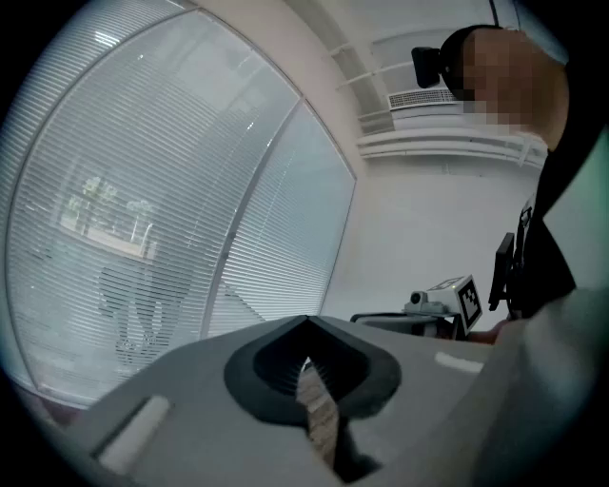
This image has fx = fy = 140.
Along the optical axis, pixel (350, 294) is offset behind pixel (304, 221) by 28.8 centimeters.
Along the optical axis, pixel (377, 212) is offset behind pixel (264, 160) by 76.0 centimeters.
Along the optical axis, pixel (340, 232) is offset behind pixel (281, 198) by 60.4 centimeters.
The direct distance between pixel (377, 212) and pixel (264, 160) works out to 129.7 centimeters.
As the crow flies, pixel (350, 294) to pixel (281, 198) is 110.3 centimeters.
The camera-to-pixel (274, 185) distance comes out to 83.2 centimeters.
